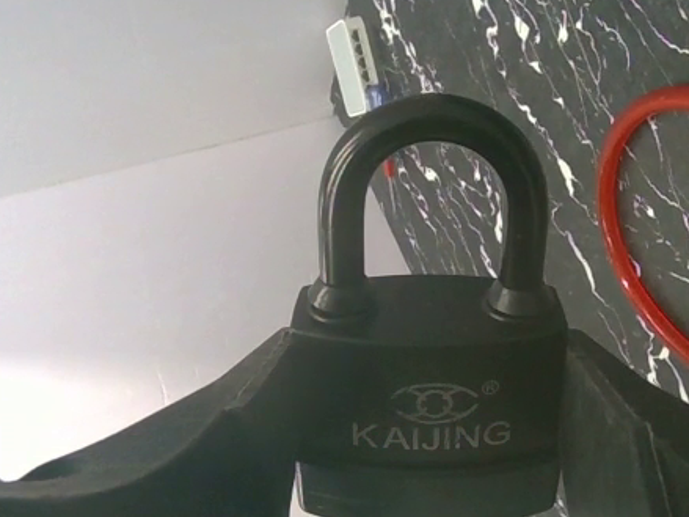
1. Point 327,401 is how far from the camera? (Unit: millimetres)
133 millimetres
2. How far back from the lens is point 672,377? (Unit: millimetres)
431 millimetres
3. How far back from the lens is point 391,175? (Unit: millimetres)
803 millimetres
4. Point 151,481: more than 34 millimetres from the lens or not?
yes
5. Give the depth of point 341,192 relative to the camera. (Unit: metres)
0.123 metres
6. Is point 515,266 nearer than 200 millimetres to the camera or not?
yes
